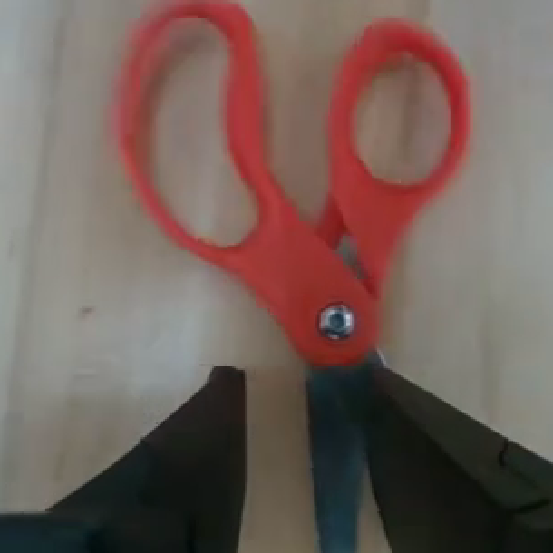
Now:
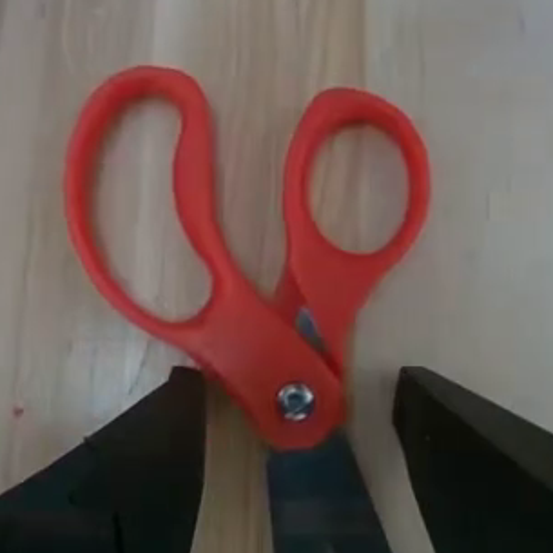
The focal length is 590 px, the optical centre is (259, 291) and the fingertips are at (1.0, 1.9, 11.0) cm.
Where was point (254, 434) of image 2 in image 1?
[297, 351]
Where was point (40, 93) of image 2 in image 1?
[109, 21]
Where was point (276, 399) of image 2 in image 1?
[318, 319]
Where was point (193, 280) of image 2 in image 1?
[242, 211]
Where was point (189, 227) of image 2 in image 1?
[236, 153]
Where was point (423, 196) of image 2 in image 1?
[464, 126]
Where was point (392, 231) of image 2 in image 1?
[434, 162]
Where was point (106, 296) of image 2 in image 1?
[155, 219]
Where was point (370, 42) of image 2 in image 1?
out of view
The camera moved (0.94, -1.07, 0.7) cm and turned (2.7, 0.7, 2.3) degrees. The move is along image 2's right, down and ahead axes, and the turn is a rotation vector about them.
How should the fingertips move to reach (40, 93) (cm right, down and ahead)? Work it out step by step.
Match in image 1: (109, 21)
Lens distortion: small
With the camera's turn undone = (109, 21) rotated by (-2.7, -0.7, -2.3) degrees = (94, 59)
Parallax in x = 94 - 40 = 54 px
Pixels from centre = 94 - 259 = -165 px
Depth = (focal length * move right - pixels from centre * move ahead) / parallax = (590 * 0.94 - (-165) * 0.7) / 54 = (554.6 - (-115.5)) / 54 = 670.1 / 54 = 12.4 cm
Right of the camera = (x - centre x) * depth / focal length = (40 - 259) * 12.4 / 590 = -4.6 cm
Down from the camera = (y - centre y) * depth / focal length = (93 - 291) * 12.4 / 590 = -4.2 cm
Offset = (right, down, depth) - fingertips = (-4.6, -4.2, 12.4) - (1.0, 1.9, 11.0) = (-5.6, -6.1, 1.4) cm
Is that point where the fingertips would close? no
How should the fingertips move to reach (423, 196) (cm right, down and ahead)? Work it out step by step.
Match in image 1: (464, 126)
Lens distortion: small
With the camera's turn undone = (464, 126) rotated by (-2.7, -0.7, -2.3) degrees = (447, 148)
Parallax in y = 148 - 196 = -48 px
Pixels from centre = 148 - 291 = -143 px
Depth = (focal length * move down - pixels from centre * move ahead) / parallax = (590 * (-1.07) - (-143) * 0.7) / (-48) = (-631.3 - (-100.1)) / (-48) = -531.2 / (-48) = 11.1 cm
Right of the camera = (x - centre x) * depth / focal length = (423 - 259) * 11.1 / 590 = 3.1 cm
Down from the camera = (y - centre y) * depth / focal length = (196 - 291) * 11.1 / 590 = -1.8 cm
Offset = (right, down, depth) - fingertips = (3.1, -1.8, 11.1) - (1.0, 1.9, 11.0) = (2.1, -3.7, 0.1) cm
Is that point where the fingertips would close? no
